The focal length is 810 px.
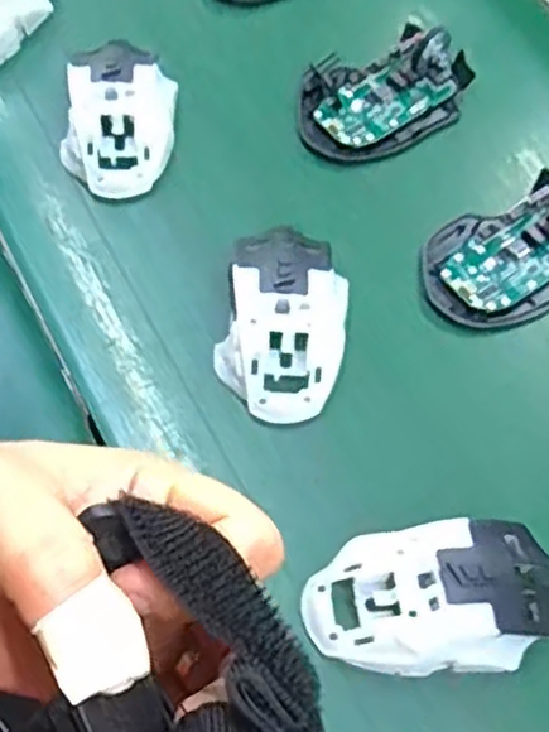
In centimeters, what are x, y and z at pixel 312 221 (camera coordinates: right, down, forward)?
(2.0, -8.1, 49.7)

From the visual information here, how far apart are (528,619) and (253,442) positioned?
15.6cm

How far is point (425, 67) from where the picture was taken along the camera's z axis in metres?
0.55

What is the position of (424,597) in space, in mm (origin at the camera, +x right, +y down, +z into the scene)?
(65, 101, 349)

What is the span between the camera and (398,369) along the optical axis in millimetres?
448

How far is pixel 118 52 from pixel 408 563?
1.147 feet

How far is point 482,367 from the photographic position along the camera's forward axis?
1.488 ft

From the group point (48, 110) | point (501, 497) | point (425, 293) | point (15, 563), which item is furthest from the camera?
point (48, 110)

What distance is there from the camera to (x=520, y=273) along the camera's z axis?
0.48 m

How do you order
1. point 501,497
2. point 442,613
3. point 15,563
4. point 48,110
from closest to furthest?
point 15,563 < point 442,613 < point 501,497 < point 48,110

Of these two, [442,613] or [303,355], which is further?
[303,355]

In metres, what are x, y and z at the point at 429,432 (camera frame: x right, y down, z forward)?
(0.079, 0.036, 0.431)

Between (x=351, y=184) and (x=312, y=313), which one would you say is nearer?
(x=312, y=313)

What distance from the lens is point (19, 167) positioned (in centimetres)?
50.4

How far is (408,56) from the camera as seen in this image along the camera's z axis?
1.809ft

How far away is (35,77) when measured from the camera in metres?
0.55

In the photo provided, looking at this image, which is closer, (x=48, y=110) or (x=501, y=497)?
(x=501, y=497)

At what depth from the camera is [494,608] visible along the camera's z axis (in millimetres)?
350

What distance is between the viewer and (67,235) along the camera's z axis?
47.7 centimetres

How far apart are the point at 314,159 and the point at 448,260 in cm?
10.7

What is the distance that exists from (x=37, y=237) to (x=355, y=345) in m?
0.19

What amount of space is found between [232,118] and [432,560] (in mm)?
311

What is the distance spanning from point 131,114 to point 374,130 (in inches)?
5.78
